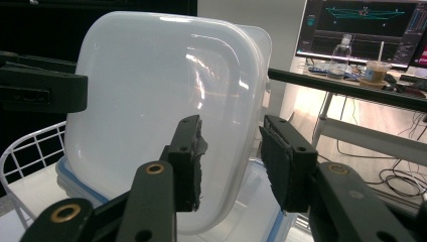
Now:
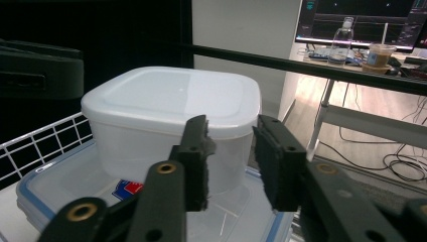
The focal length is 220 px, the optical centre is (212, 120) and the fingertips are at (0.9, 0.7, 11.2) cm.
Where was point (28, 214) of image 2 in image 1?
[66, 189]
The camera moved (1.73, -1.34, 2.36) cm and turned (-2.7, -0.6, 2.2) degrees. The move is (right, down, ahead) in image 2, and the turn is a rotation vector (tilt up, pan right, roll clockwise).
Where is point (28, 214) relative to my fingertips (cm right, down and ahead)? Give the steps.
In image 1: (66, 189)
Lens distortion: small
Corrected for the turn = (66, 189) rotated by (2.7, 0.6, -2.2) degrees = (74, 183)
Shift in x = 74 - 28 = 46 px
Pixels from centre = 74 - 212 = -138 px
Depth = (focal length * move right - pixels from centre * move ahead) / shift = (220 * 1.73 - (-138) * 2.36) / 46 = (380.6 - (-325.68)) / 46 = 706.28 / 46 = 15.4 cm
Right of the camera = (x - centre x) * depth / focal length = (28 - 212) * 15.4 / 220 = -12.9 cm
Down from the camera = (y - centre y) * depth / focal length = (214 - 120) * 15.4 / 220 = 6.6 cm
Offset = (right, down, depth) - fingertips = (-12.9, 6.6, 15.4) - (0.9, 0.7, 11.2) = (-13.8, 5.9, 4.2) cm
Would closing now pinch that exact spot? no
